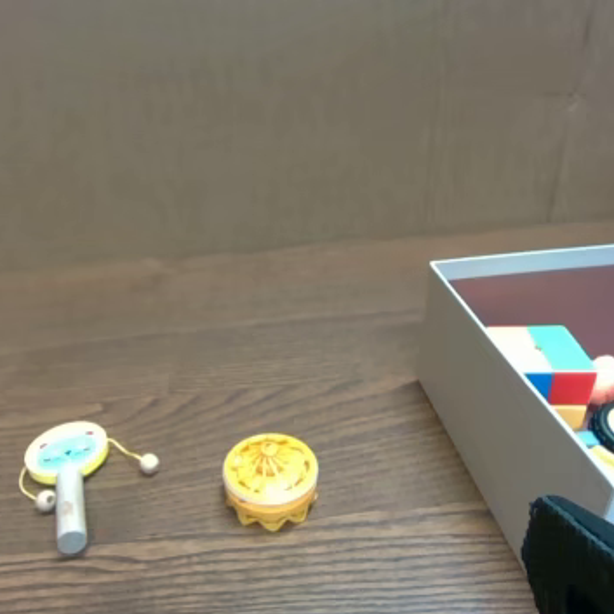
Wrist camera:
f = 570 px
Suppose the gripper picks items starting from the bottom of the frame and working up. Which of the round yellow toy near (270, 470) or the multicoloured puzzle cube near (543, 353) does it pick first?

the round yellow toy

Swiping on a touchscreen showing this image from the multicoloured puzzle cube near (543, 353) straight over to the round yellow toy, would the swipe go right or left?

left

If the picture were gradually cropped from its left side, which of the multicoloured puzzle cube near (543, 353) or the round yellow toy would survive longer?

the multicoloured puzzle cube

Viewing this photo on a small screen that starts at the top and scrolls down, which of the multicoloured puzzle cube near (543, 353) or the round yellow toy comes into view first?

the multicoloured puzzle cube

